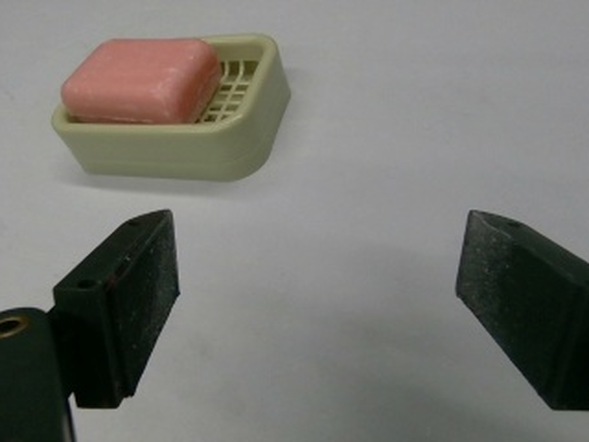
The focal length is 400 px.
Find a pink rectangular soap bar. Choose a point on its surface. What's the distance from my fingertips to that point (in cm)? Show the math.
Where the fingertips would meet: at (316, 244), depth ~ 11.2 cm
Pink rectangular soap bar: at (142, 80), depth ~ 20.2 cm
Forward = object depth - fingertip depth = 20.2 - 11.2 = 9.0 cm
Right of the fingertips ~ -8.1 cm
Down from the fingertips ~ -7.8 cm
Straight-line distance = sqrt(forward**2 + right**2 + down**2) = sqrt(9.0**2 + (-8.1)**2 + (-7.8)**2) = 14.4 cm
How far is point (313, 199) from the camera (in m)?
0.193
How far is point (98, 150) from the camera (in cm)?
21.7
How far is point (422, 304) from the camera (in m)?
0.153
